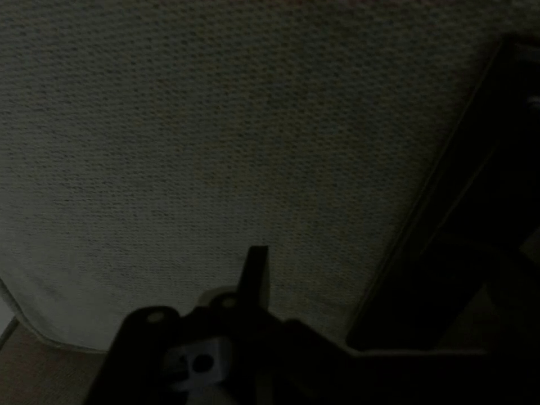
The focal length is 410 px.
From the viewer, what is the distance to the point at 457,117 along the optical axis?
0.162 metres

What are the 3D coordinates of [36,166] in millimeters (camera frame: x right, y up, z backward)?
(-123, 19, -230)

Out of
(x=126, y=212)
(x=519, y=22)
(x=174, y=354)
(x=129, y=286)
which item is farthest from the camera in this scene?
(x=129, y=286)

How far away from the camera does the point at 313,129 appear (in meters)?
0.179

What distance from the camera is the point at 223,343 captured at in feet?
0.374

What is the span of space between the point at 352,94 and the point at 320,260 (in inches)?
3.98

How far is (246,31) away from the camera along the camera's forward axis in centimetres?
15.9

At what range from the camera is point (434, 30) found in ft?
0.474

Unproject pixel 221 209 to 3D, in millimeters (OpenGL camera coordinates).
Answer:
(-25, -4, -219)

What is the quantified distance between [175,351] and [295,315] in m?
0.170

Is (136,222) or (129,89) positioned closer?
(129,89)

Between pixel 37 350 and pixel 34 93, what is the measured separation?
1.007ft

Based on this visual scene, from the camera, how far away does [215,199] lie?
8.48 inches

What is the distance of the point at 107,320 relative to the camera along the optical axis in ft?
1.088

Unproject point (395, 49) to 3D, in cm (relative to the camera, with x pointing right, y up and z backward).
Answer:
(4.7, 5.7, -15.1)

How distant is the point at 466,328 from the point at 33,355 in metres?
0.385

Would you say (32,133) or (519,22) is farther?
(32,133)

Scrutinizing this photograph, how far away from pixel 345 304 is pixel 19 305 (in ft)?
0.917

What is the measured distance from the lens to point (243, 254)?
23.9cm

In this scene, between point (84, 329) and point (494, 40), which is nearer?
point (494, 40)

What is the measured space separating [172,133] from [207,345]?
0.363 feet

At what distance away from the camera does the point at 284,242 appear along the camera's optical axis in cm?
22.7

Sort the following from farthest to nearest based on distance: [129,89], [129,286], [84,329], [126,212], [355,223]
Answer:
[84,329] → [129,286] → [126,212] → [355,223] → [129,89]
